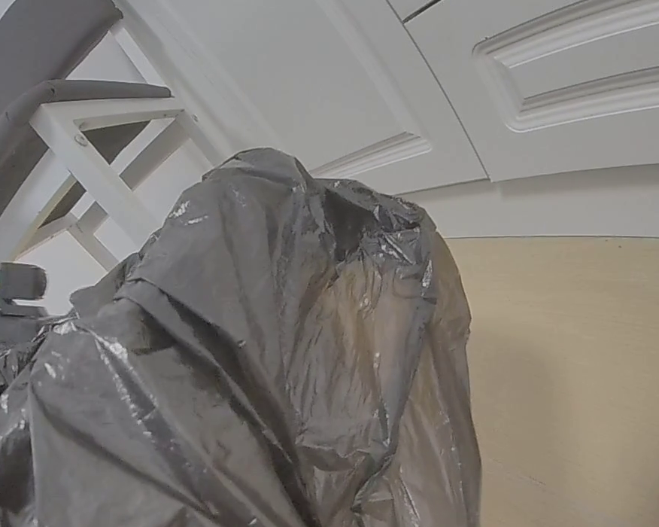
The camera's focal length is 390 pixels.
What is the depth value of pixel [77, 15] (inches)?
22.5 in.
Which object, pixel [646, 501] or pixel [639, 354], has more distance to the camera?
Pixel [639, 354].
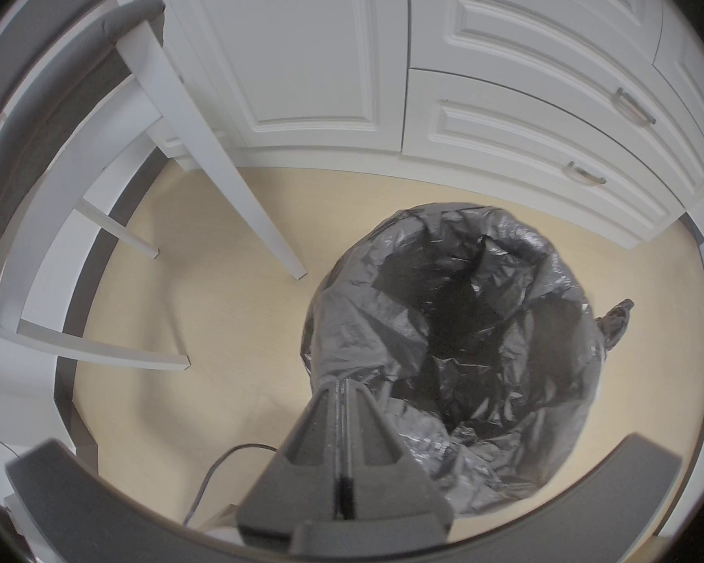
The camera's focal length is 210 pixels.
What is the depth value of pixel [280, 306] (inches)?
15.8 in.
Which object, pixel [197, 289] or pixel [486, 115], has more distance to the camera?
Pixel [197, 289].
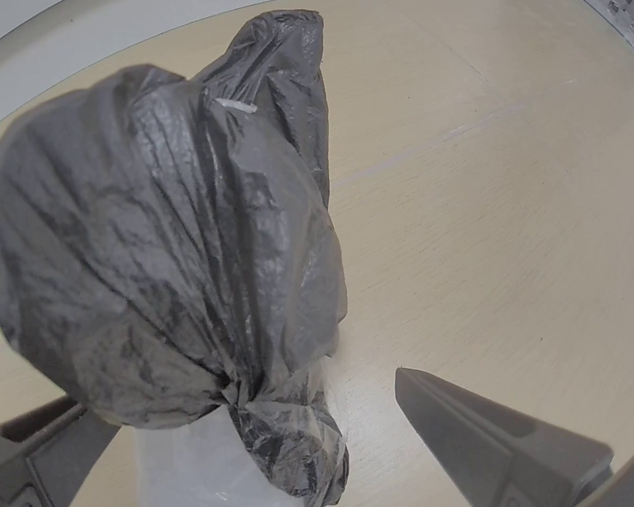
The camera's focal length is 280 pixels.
What is the depth value of pixel [230, 19] (inches)?
8.8 in.
Which object, pixel [424, 334] or pixel [424, 213], has more distance to the camera?
Pixel [424, 213].
